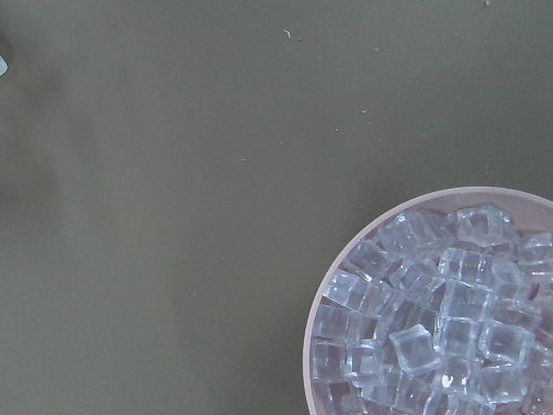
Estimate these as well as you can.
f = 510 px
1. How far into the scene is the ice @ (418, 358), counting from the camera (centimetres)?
31.5 centimetres
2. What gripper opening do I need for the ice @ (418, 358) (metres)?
0.022 metres
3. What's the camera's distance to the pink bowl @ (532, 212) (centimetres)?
29.5 centimetres
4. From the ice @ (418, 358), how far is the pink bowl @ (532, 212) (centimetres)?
10.9 centimetres
